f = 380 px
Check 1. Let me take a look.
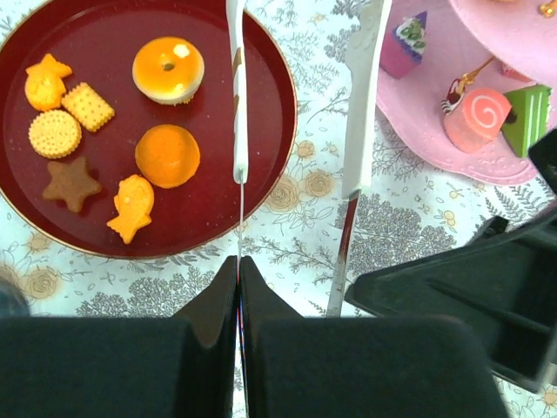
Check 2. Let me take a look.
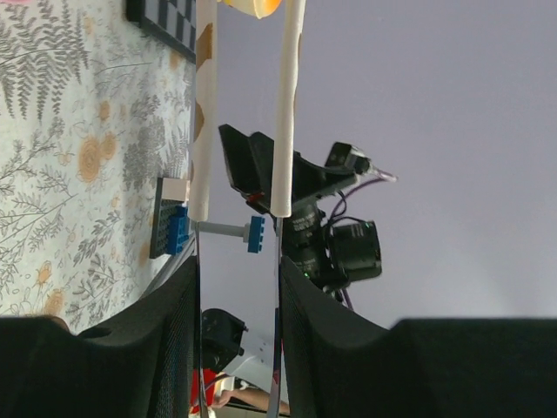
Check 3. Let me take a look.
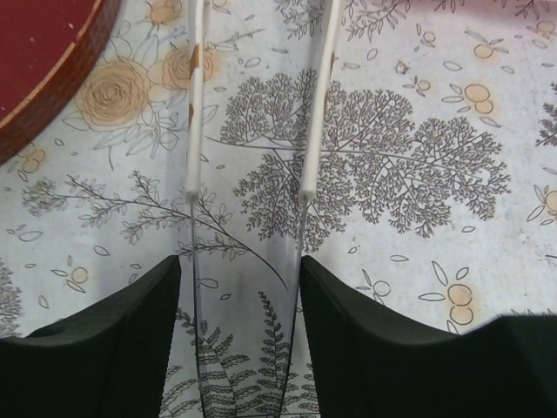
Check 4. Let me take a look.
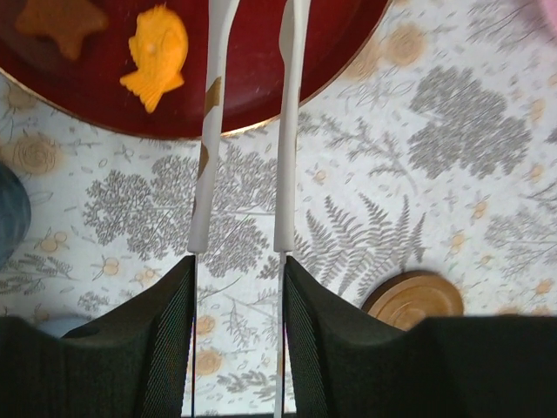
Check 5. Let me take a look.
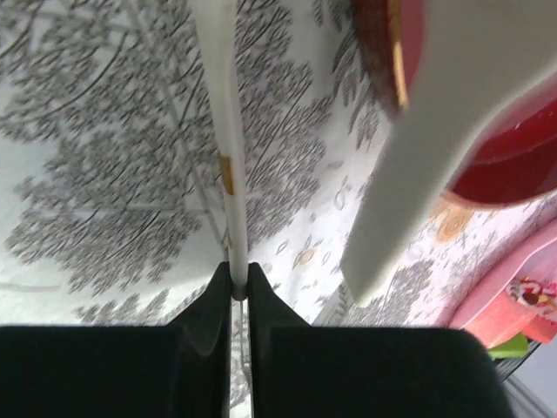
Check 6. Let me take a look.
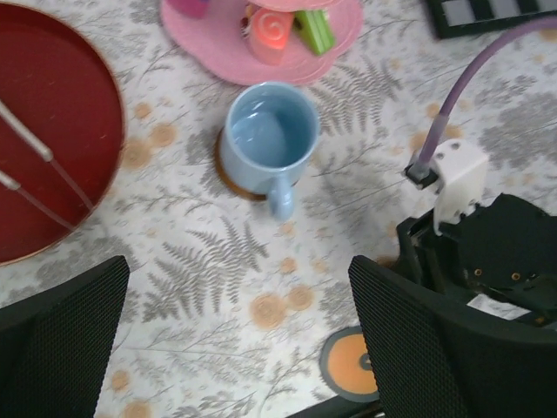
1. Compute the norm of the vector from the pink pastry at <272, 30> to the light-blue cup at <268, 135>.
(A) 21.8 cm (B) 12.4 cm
B
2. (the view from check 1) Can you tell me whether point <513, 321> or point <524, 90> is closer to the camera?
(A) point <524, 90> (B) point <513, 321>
B
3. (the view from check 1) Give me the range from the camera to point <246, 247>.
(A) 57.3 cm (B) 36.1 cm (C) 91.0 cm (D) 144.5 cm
B
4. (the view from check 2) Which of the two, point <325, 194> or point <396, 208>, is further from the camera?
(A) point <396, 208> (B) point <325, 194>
A
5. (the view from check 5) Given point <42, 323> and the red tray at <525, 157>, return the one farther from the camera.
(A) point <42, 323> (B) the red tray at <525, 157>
B
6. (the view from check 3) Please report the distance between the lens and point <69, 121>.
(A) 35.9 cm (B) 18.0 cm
B
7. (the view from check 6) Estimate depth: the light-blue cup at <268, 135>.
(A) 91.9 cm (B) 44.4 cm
B
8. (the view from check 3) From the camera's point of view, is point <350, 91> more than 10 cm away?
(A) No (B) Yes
B
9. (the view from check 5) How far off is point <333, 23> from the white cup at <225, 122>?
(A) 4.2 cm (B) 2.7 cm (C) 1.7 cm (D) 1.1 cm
A
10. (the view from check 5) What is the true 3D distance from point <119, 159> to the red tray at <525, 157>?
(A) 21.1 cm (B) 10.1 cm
A
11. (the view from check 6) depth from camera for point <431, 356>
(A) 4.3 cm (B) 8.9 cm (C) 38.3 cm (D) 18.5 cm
B
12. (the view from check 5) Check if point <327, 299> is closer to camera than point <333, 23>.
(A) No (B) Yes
A
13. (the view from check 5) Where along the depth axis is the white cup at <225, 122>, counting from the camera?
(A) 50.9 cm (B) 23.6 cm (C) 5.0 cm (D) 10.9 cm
D
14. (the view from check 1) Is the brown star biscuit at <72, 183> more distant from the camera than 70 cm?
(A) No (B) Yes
A
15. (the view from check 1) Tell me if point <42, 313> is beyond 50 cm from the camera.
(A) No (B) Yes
A
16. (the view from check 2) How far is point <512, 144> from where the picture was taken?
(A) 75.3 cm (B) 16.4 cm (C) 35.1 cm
A
